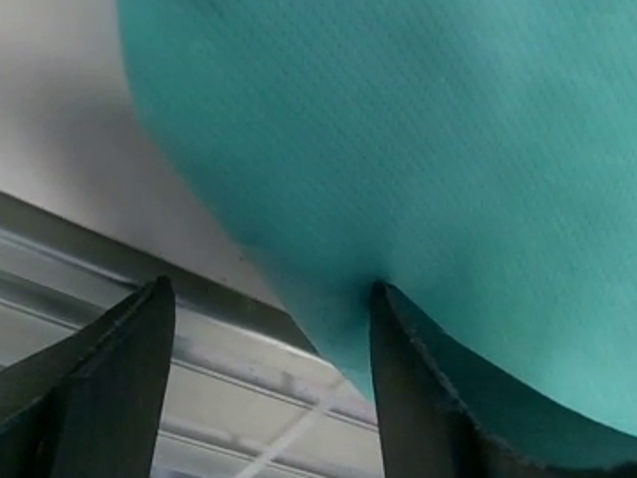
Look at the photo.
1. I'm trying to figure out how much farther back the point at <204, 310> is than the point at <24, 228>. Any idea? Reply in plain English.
Depth difference is 2.3 centimetres.
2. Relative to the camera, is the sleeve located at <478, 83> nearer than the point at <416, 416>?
no
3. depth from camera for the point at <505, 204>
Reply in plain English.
About 14.3 centimetres.
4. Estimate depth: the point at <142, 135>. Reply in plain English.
12.4 centimetres.
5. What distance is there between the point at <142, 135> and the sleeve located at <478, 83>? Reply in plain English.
I'd say 6.0 centimetres.
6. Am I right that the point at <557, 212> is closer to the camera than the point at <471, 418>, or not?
no
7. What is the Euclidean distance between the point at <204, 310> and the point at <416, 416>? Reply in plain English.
Around 7.5 centimetres, point to point.
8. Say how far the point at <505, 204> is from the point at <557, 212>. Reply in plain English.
About 1.1 centimetres.
